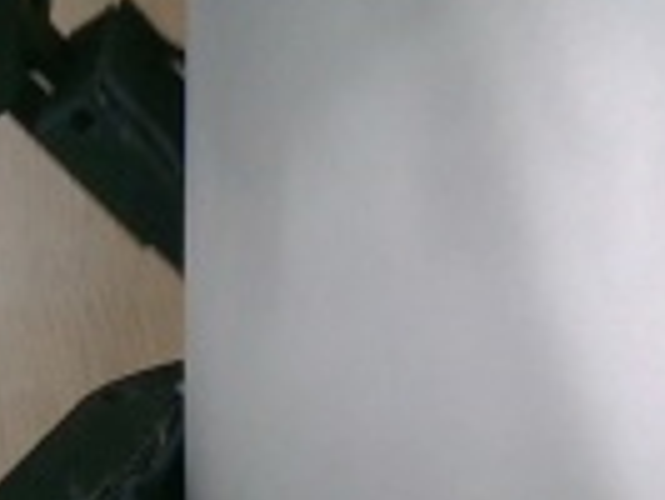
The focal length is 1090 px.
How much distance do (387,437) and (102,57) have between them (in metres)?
0.07

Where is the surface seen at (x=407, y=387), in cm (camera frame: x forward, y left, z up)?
(6.4, -0.5, -0.8)

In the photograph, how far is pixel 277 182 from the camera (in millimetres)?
74

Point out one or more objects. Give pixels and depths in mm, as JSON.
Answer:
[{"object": "outer cup", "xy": [627, 267], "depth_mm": 61}]

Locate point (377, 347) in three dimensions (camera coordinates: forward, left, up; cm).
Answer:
(6.6, -0.3, -0.6)

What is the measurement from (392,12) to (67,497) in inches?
1.49

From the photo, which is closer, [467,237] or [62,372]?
[467,237]

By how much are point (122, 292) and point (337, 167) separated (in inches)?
5.23

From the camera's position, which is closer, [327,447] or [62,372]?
[327,447]

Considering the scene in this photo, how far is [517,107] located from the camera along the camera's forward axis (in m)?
0.07

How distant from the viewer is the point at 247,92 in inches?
3.06

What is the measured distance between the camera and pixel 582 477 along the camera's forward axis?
5.9 centimetres

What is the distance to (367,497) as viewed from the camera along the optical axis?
6.4 centimetres

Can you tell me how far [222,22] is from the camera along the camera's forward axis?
0.08 m

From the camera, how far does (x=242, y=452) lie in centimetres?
7.1

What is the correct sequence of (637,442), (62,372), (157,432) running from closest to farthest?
(637,442) < (157,432) < (62,372)

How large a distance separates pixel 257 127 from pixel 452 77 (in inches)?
0.59

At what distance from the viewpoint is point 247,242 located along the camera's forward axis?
75 mm
